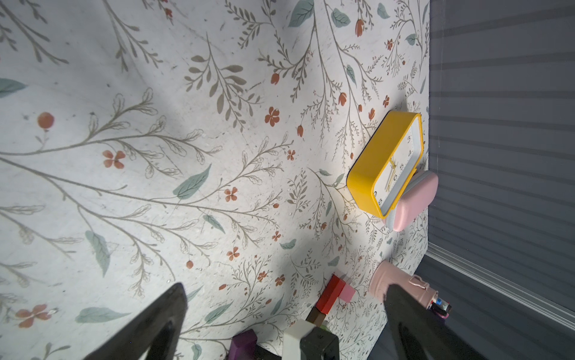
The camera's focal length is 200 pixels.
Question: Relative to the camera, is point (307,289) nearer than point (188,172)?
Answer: no

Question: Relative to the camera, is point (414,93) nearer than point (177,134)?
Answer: no

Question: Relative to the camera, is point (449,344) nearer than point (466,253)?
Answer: yes

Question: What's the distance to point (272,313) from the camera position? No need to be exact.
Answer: 28 cm

